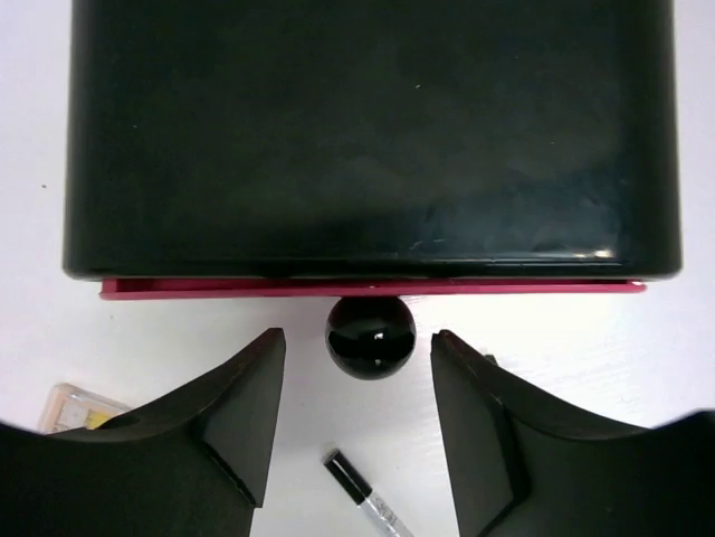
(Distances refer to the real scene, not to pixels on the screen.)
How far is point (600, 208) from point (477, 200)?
1.32 inches

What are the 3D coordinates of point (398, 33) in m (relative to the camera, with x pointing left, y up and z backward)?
(-0.009, 0.066, -0.119)

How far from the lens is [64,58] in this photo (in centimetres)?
31.2

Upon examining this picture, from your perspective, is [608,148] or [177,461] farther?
[608,148]

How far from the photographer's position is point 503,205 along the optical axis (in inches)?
4.56

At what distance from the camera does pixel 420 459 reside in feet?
0.959

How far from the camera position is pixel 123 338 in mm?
301

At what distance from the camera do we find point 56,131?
0.310 meters

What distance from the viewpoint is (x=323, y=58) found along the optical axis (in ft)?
0.390

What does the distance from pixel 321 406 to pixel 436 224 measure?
0.213m

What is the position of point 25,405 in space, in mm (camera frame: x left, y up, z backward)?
(235, -91, -300)

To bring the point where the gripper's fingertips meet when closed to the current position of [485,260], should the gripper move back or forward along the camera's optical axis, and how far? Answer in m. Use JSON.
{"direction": "back", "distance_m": 0.033}

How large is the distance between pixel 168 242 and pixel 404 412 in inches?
8.63

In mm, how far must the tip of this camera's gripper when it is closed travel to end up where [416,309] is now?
154

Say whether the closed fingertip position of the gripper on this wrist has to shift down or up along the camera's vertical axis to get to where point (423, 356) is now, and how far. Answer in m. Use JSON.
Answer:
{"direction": "down", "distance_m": 0.034}

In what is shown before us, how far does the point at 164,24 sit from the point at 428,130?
8.0 centimetres

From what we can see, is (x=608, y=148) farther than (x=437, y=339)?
No

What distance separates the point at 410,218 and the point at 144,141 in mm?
76

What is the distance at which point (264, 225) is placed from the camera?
116 millimetres

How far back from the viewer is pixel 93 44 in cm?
12.4

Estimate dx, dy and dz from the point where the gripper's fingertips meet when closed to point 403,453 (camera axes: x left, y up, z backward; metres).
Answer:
(-0.028, -0.098, -0.144)

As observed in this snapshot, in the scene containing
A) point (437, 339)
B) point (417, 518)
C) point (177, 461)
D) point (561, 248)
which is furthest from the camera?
point (417, 518)

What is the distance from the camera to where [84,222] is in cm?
12.0

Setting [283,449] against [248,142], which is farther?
[283,449]

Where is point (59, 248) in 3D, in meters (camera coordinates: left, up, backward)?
(0.215, 0.018, -0.305)

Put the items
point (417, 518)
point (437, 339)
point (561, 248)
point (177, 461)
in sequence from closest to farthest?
point (177, 461) < point (561, 248) < point (437, 339) < point (417, 518)
